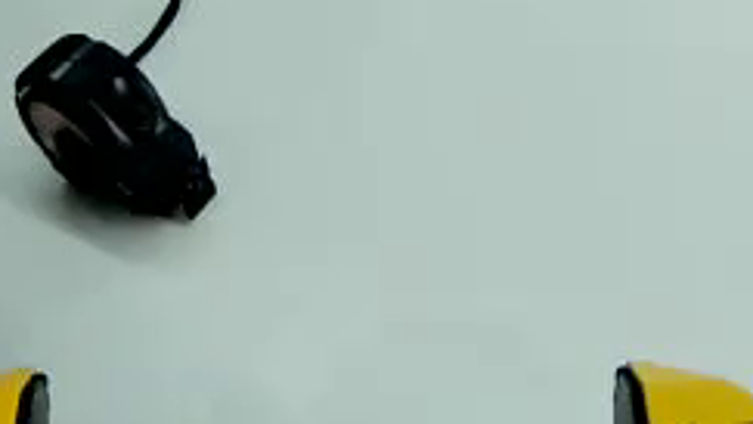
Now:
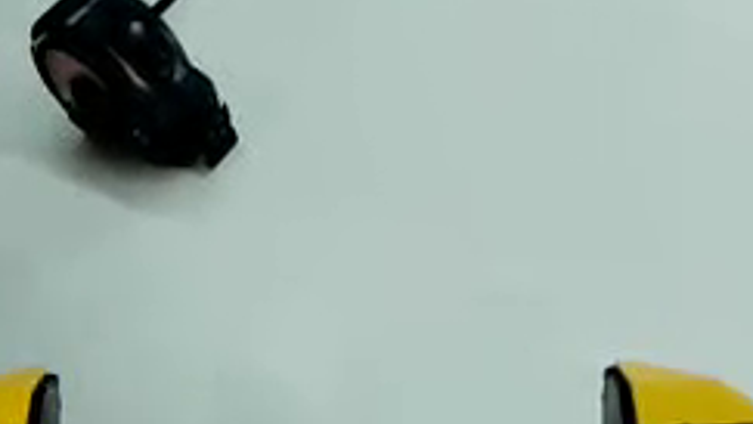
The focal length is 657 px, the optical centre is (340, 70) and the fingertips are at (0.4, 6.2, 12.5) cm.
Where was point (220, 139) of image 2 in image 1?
[199, 190]
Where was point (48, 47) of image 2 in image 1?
[32, 100]
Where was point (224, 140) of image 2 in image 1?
[203, 192]
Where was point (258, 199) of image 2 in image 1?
[245, 241]
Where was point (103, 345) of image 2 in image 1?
[93, 379]
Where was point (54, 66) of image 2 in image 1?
[38, 118]
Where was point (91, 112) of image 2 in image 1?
[74, 164]
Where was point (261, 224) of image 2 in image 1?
[249, 265]
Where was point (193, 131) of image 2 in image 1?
[173, 182]
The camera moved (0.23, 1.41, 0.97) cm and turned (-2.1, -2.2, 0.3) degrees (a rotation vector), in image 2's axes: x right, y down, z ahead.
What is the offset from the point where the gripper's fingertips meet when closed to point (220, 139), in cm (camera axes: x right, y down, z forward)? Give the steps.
In image 1: (199, 190)
Lens distortion: too large to triangulate
Depth by eye ≈ 31.3 cm
Right of the camera = (x - centre x) · depth / focal length = (220 - 340) · 31.3 / 657 = -5.7 cm
Down from the camera = (y - centre y) · depth / focal length = (139 - 70) · 31.3 / 657 = 3.3 cm
From the fingertips = (right, down, depth) - fingertips = (-5.7, 3.3, 31.3) - (0.4, 6.2, 12.5) = (-6.1, -2.9, 18.8) cm
Between the fingers? no
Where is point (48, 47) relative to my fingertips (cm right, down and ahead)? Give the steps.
In image 1: (32, 100)
Lens distortion: too large to triangulate
Depth by eye ≈ 29.8 cm
Right of the camera ≈ -14.3 cm
Down from the camera ≈ -1.1 cm
From the fingertips = (right, down, depth) - fingertips = (-14.3, -1.1, 29.8) - (0.4, 6.2, 12.5) = (-14.7, -7.3, 17.3) cm
Between the fingers? no
